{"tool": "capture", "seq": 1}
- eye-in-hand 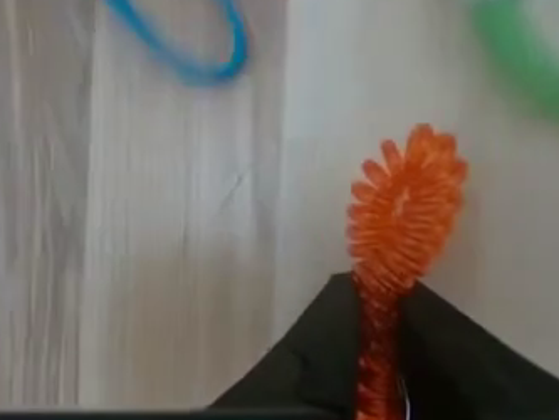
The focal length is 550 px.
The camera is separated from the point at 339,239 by 11.6cm.
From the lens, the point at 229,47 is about 11.8cm away.
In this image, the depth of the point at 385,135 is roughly 11.4cm.
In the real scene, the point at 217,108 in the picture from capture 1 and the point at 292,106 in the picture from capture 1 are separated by 1.6cm, point to point.
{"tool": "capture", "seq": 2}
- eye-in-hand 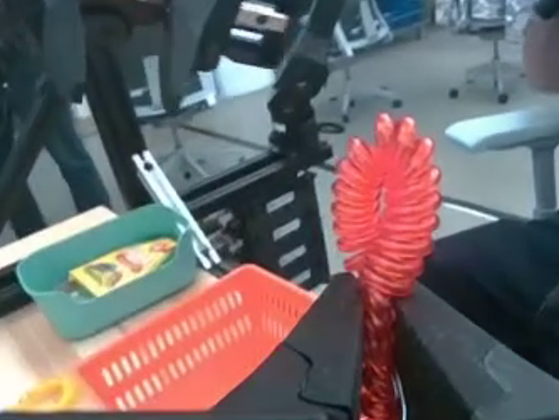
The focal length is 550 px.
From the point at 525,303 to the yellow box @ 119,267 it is 49.4cm.
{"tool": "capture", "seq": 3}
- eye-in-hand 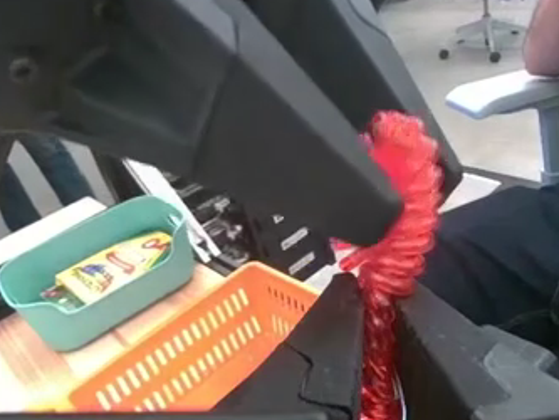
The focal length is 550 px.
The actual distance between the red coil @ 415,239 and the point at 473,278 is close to 64.5cm.
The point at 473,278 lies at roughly 69.0cm from the camera.
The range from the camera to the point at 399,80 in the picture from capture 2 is 426.5cm.
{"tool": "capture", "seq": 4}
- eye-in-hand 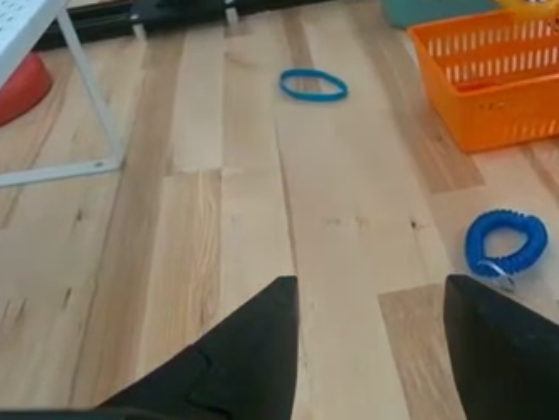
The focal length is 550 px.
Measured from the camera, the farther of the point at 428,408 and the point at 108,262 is the point at 108,262.
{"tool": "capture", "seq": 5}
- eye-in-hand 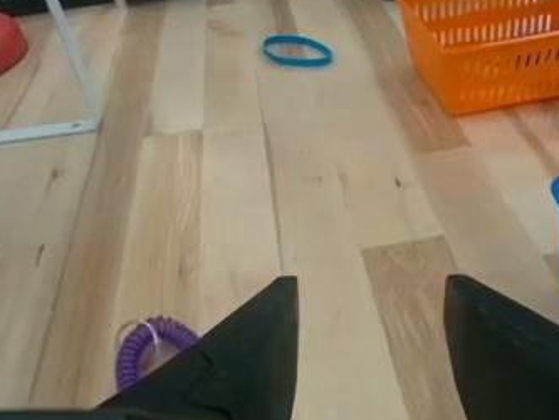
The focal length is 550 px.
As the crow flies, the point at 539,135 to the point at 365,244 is 15.0cm.
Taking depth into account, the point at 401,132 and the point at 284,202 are 10.1cm apart.
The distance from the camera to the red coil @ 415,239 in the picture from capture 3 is 9.3cm.
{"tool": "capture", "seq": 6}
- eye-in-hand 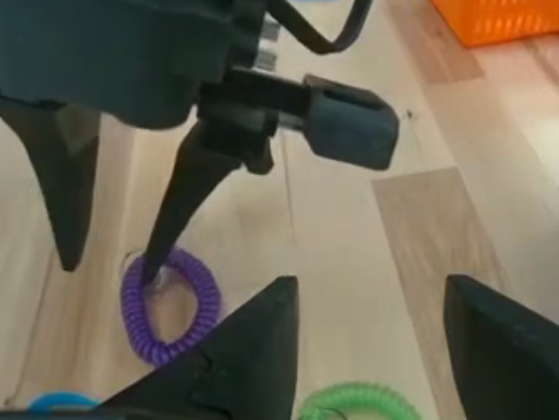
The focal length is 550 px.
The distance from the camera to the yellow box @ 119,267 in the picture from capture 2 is 54.8cm.
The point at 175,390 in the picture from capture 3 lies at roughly 37.3cm from the camera.
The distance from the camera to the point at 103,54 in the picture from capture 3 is 10.9cm.
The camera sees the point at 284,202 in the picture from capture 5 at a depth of 33.0cm.
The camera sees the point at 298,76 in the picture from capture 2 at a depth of 72.6cm.
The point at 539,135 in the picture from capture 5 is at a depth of 34.3cm.
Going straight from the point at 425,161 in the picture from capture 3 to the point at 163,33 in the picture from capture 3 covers 5.0cm.
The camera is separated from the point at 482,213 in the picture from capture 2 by 227.8cm.
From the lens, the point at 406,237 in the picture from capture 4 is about 32.5cm away.
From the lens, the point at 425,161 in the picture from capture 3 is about 9.5cm away.
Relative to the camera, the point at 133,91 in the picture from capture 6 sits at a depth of 13.4cm.
